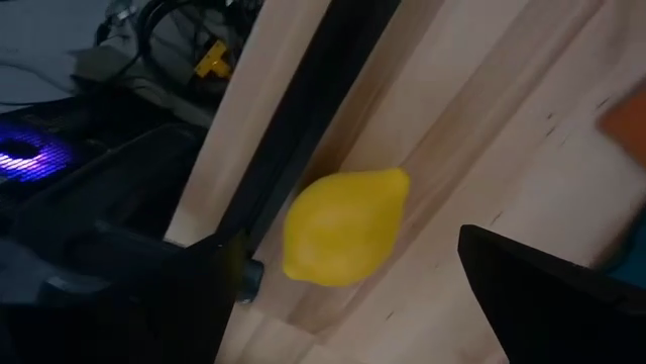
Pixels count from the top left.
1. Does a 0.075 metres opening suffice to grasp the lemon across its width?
yes
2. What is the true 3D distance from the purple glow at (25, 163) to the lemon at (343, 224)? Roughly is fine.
That's roughly 0.58 metres.
